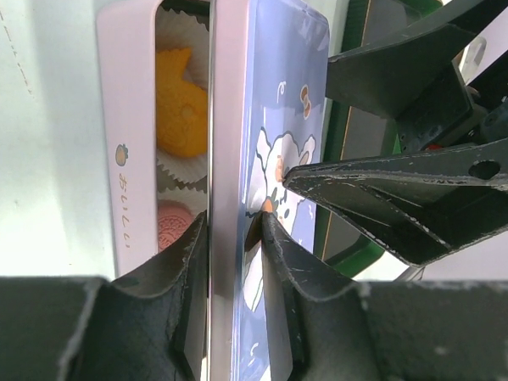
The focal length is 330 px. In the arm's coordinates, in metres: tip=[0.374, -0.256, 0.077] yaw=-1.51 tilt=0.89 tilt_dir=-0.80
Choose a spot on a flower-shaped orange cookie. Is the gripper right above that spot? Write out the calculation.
Flower-shaped orange cookie: at (181, 101)
Spot straight below the gripper: (157, 181)
Gap right in the image ≈ 0.004 m
Gap up in the image ≈ 0.048 m
Image right, in the arm's axes = (cos(yaw), sin(yaw)) = (cos(-1.51), sin(-1.51)) = (0.061, -0.998)
Image up, in the arm's axes = (-sin(yaw), cos(yaw)) = (0.998, 0.061)
Move = gap right · image right + gap up · image up = 0.004 · (0.061, -0.998) + 0.048 · (0.998, 0.061) = (0.048, -0.001) m
Goal = tip + move = (0.374, -0.256) + (0.048, -0.001) = (0.422, -0.257) m
Distance to move = √(0.048² + (-0.001)²) = 0.048 m
Lined up (within 0.02 m)? 0.048 ≥ 0.02, so no
